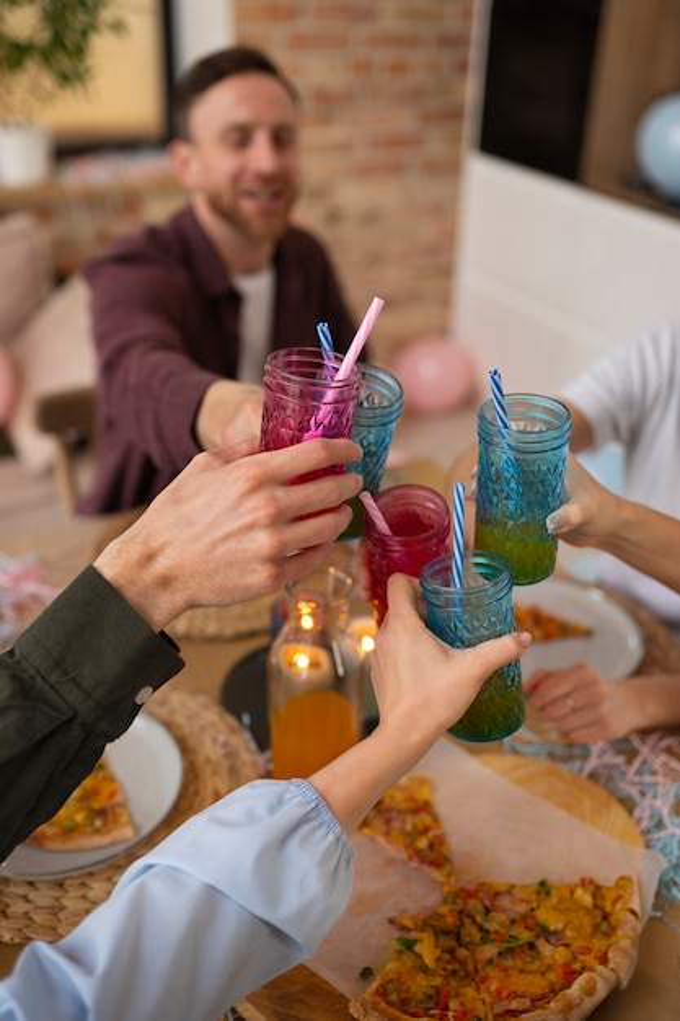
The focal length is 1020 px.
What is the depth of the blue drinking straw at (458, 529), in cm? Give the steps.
Edge pixels: (459, 481), (457, 589)
Real size ≈ 9.8 cm
Apparent size = √((459 - 457)² + (589 - 481)²) = 108 px
Distance = focal length × real size / apparent size = 1020 × 9.8 / 108 = 92.6 cm
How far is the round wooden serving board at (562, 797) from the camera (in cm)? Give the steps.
Edge pixels: (478, 751), (643, 843)
Real size ≈ 22.2 cm
Apparent size = √((643 - 478)² + (843 - 751)²) = 189 px
Distance = focal length × real size / apparent size = 1020 × 22.2 / 189 = 119.8 cm
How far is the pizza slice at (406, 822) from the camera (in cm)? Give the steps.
Edge pixels: (363, 820), (452, 875)
Real size ≈ 11.6 cm
Apparent size = √((452 - 363)² + (875 - 820)²) = 105 px
Distance = focal length × real size / apparent size = 1020 × 11.6 / 105 = 112.7 cm
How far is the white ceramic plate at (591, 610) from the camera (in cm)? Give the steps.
Edge pixels: (521, 658), (643, 658)
Real size ≈ 17.9 cm
Apparent size = 643 - 521 = 122 px
Distance = focal length × real size / apparent size = 1020 × 17.9 / 122 = 149.7 cm
